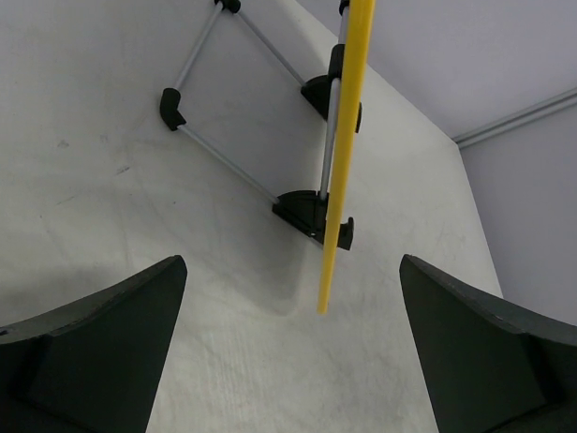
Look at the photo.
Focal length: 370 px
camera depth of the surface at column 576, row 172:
0.78 metres
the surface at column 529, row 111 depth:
0.84 metres
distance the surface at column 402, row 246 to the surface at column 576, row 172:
0.61 metres
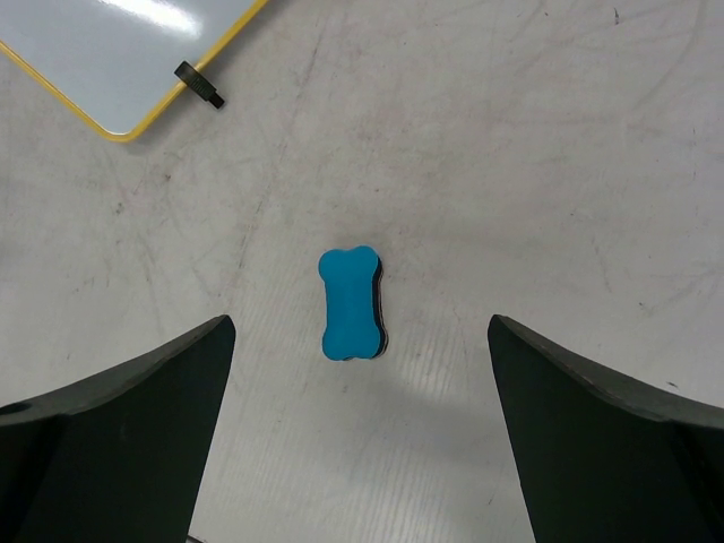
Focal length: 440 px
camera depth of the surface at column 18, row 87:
0.43 metres
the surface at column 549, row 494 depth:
0.10 metres
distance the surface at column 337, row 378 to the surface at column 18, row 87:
0.43 metres
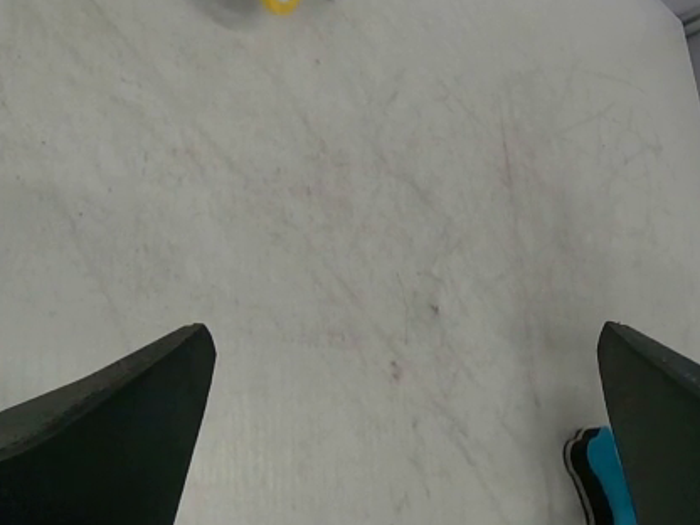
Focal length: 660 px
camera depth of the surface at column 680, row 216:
0.70 metres
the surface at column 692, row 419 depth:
0.10 metres
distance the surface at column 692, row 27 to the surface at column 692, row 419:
1.01 metres
